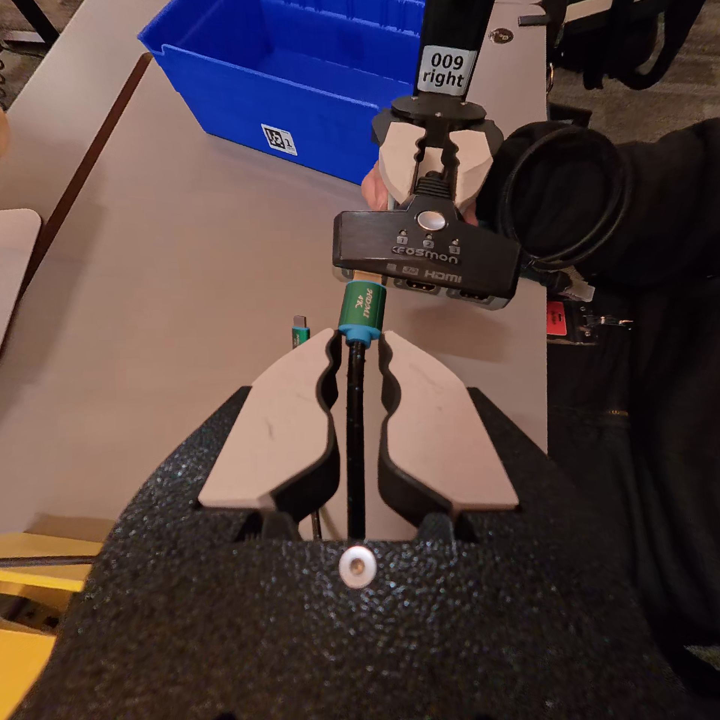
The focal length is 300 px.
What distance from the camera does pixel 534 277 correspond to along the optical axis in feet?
1.055

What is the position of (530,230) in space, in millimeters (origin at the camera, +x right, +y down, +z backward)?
(177, -134, -313)

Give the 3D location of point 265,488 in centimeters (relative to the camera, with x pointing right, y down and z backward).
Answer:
(-2.0, 2.8, -6.5)

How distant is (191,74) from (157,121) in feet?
0.470

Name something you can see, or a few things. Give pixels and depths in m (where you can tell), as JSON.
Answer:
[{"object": "green HDMI plug", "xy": [362, 308], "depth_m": 0.133}, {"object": "blue bin", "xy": [272, 78], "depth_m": 0.285}, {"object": "black HDMI switch", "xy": [424, 249], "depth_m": 0.148}, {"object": "coiled black cable", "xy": [565, 195]}]

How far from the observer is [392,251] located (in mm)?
148

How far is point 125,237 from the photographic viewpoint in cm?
36.6

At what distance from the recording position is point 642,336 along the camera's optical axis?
0.335m

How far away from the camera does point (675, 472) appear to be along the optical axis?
0.271 meters

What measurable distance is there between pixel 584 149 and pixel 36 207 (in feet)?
2.062

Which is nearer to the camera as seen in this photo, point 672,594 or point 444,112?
point 444,112

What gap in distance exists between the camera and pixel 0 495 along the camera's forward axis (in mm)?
282

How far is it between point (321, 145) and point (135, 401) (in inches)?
13.37

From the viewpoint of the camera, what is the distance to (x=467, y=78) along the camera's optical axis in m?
0.239

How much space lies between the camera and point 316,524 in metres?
0.257

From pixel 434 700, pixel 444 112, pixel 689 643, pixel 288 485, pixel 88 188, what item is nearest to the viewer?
pixel 434 700

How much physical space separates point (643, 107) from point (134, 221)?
6.866ft

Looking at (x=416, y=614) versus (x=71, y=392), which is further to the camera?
(x=71, y=392)
